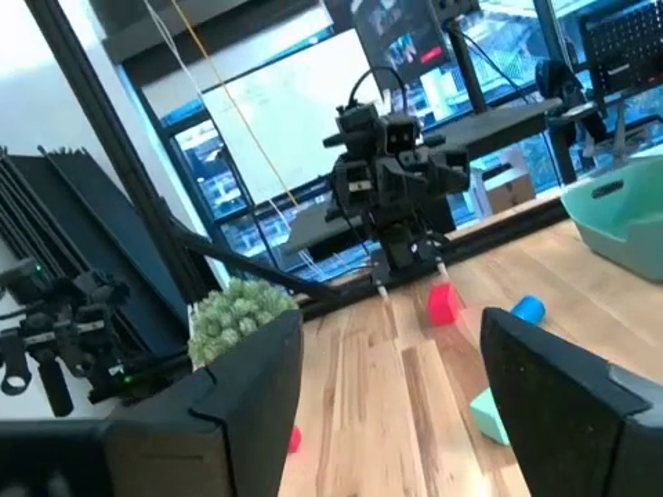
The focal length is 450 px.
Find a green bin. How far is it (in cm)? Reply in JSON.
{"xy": [625, 207], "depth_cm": 61.3}
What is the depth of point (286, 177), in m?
3.419
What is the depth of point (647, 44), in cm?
213.1
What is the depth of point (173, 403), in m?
0.062
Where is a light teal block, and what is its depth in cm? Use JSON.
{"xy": [482, 407], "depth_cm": 36.3}
